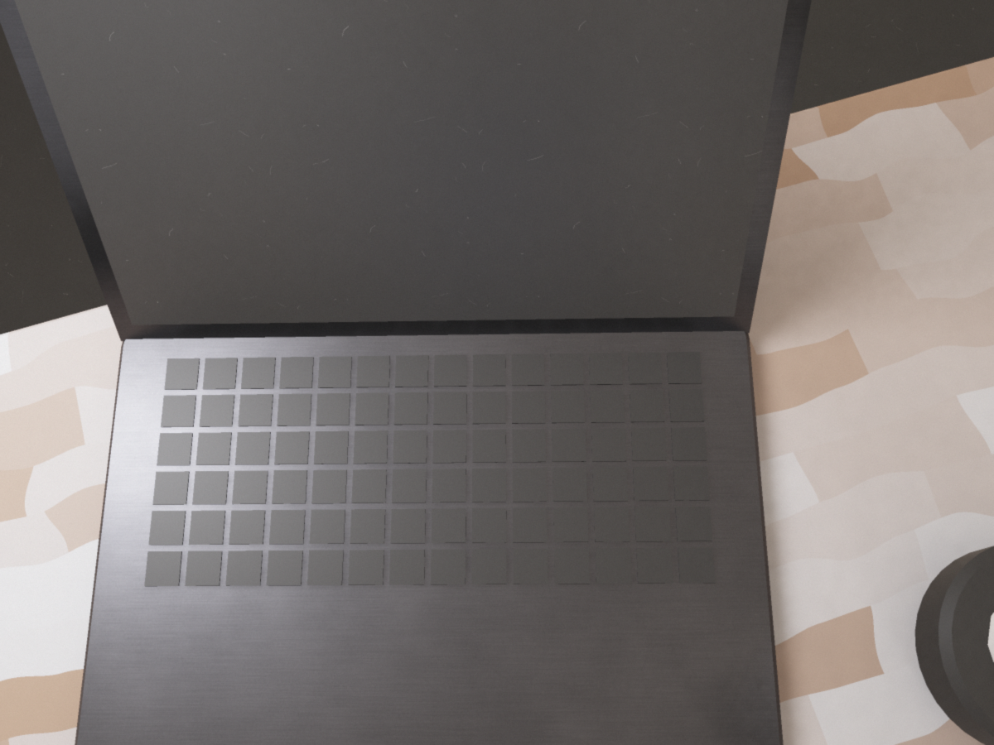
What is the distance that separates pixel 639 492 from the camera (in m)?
0.461

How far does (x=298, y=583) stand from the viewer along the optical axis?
454 mm

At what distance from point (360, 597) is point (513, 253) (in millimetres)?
173

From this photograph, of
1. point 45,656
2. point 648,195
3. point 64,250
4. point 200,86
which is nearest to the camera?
point 200,86

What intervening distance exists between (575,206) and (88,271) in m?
1.186

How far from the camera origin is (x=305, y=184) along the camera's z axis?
43.1 cm

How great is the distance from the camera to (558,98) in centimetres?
40.2

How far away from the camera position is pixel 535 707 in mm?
436

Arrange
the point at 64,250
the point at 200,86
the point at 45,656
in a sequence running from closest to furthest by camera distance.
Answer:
the point at 200,86 < the point at 45,656 < the point at 64,250

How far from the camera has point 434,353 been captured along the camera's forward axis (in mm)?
486

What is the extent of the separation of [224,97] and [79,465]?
203 millimetres

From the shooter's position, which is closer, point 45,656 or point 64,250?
point 45,656

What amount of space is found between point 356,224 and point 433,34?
3.82 inches

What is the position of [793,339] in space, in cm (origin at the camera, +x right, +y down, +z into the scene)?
(14.9, -1.6, 49.5)

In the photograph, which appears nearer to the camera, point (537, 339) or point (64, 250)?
point (537, 339)

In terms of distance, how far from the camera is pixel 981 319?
494mm

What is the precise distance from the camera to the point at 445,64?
0.393m

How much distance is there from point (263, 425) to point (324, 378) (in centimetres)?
3.7

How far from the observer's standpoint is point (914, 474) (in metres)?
0.472

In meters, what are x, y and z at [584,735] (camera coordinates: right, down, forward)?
(0.038, 0.159, 0.431)

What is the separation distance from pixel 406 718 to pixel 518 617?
6.6 cm

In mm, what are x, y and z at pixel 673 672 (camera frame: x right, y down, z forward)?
(79, 134, 438)
